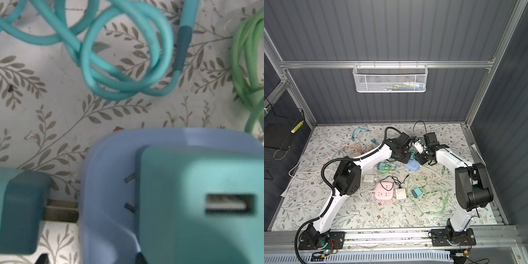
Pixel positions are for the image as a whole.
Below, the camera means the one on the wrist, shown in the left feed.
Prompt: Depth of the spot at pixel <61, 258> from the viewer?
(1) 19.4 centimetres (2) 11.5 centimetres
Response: (2) 11.5 centimetres

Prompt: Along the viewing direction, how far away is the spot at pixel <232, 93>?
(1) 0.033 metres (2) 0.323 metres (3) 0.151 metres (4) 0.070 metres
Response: (3) 0.151 metres

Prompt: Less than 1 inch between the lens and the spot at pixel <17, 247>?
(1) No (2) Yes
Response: (1) No

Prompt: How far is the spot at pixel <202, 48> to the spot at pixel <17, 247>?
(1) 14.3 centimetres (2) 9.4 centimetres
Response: (1) 14.3 centimetres

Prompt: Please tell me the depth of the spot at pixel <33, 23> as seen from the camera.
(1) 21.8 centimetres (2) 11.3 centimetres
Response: (2) 11.3 centimetres

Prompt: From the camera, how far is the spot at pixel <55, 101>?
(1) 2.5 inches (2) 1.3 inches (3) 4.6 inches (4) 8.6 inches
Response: (3) 4.6 inches

